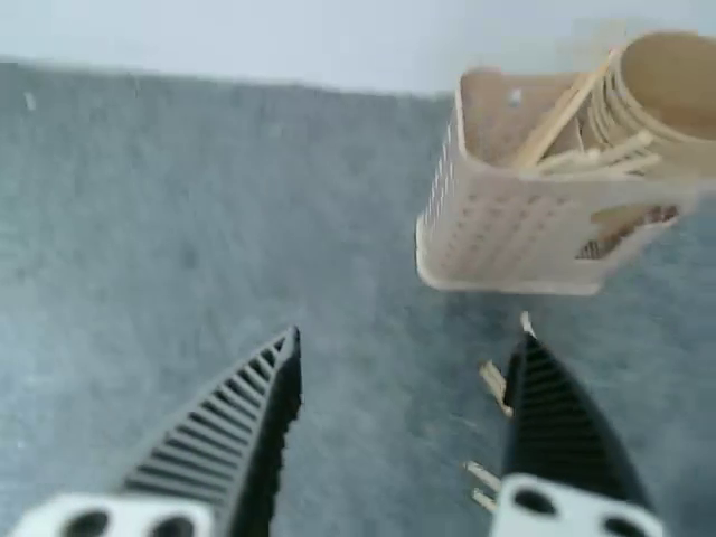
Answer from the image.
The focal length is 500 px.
Q: The point at x=480, y=295 is how far from the camera? Measure in centimetres.
A: 36.4 centimeters
Q: Find the depth of the point at x=318, y=492. Measure in centimetres.
A: 32.2 centimeters
Q: Who's closer to the camera, the point at x=441, y=328 or the point at x=47, y=31?
A: The point at x=441, y=328
Q: camera to the point at x=43, y=294 distance pls
Measure in centimetres.
A: 37.6 centimeters
Q: Depth order question: does the point at x=165, y=19 come after the point at x=330, y=271 going away from the camera?
A: Yep
Q: The point at x=165, y=19 from the point at x=318, y=492, distance? Measure in centimetres.
A: 40.5 centimeters
